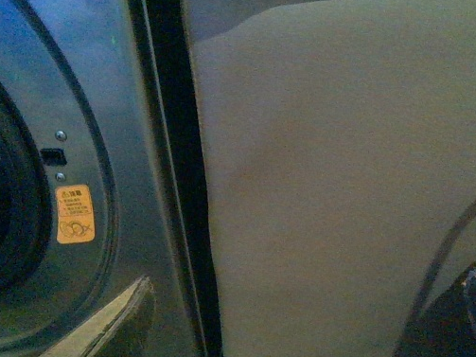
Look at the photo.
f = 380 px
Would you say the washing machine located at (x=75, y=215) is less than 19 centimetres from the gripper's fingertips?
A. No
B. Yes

A

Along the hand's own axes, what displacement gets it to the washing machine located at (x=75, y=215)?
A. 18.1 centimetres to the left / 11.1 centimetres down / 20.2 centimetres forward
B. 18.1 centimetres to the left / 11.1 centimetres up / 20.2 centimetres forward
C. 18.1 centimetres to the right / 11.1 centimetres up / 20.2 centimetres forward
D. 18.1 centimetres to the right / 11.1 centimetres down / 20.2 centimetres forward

A

